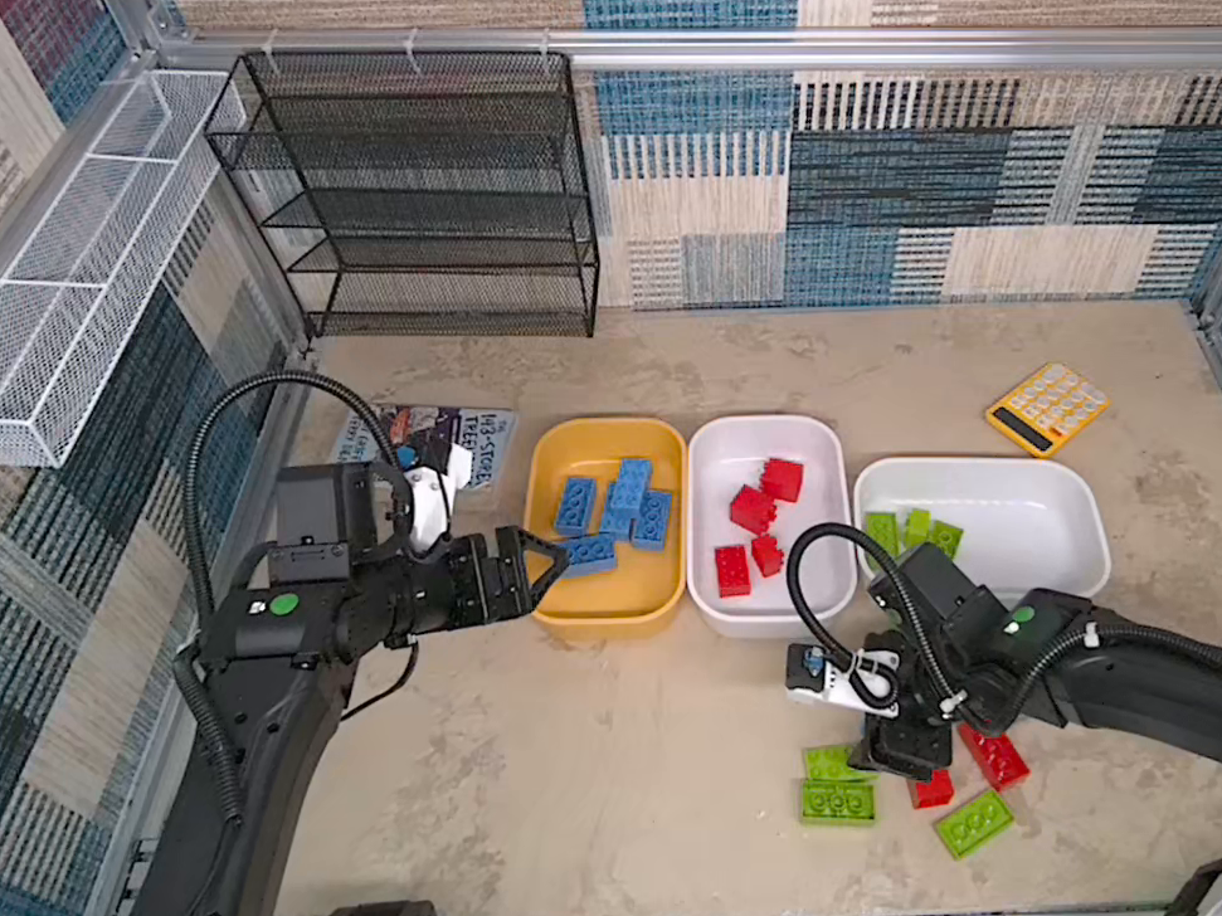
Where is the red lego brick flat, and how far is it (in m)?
(738, 566), 0.975 m
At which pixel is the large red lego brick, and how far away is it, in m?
(755, 511), 1.017 m
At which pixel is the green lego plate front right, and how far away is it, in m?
(978, 822), 0.829 m
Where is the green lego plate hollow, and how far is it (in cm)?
(822, 804), 83.1 cm
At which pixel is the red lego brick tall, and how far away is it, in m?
(782, 480), 1.039 m
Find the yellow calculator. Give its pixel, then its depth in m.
(1048, 405), 1.126 m
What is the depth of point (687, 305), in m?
1.26
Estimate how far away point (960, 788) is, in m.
0.85
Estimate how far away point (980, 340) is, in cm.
122.5
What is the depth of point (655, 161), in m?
1.11
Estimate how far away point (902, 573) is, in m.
0.68
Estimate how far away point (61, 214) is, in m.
0.79
